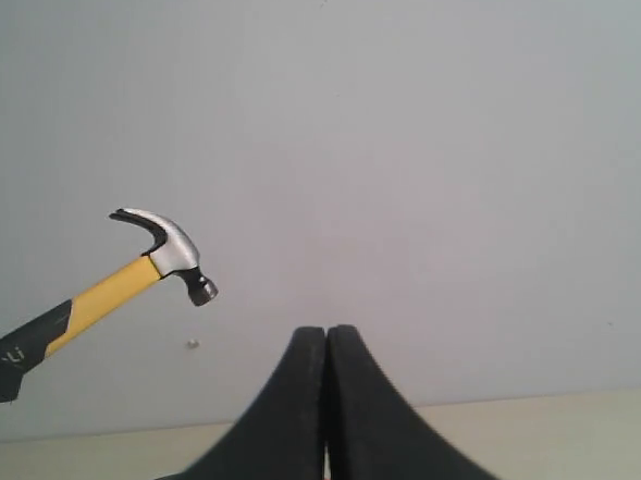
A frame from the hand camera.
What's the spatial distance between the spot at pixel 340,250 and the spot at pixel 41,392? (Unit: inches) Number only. 18.4
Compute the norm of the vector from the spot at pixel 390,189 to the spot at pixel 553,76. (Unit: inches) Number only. 8.1
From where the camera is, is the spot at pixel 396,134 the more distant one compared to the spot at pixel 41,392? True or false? False
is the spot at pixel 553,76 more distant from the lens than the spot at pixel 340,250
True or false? False
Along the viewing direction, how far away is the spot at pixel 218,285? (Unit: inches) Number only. 26.9
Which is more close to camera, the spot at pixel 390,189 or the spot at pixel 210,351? spot at pixel 390,189
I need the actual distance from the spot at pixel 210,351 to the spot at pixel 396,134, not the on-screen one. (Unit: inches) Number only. 14.6
